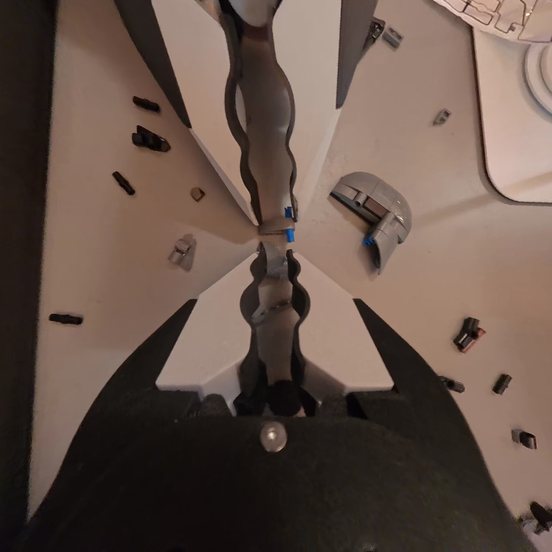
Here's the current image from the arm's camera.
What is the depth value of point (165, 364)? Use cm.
It's 6.8 cm away.

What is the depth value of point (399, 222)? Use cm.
It's 16.6 cm away.

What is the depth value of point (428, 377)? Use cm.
It's 6.6 cm away.

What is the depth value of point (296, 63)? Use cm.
It's 9.3 cm away.

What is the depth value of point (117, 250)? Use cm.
It's 15.2 cm away.

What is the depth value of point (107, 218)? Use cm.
It's 15.3 cm away.

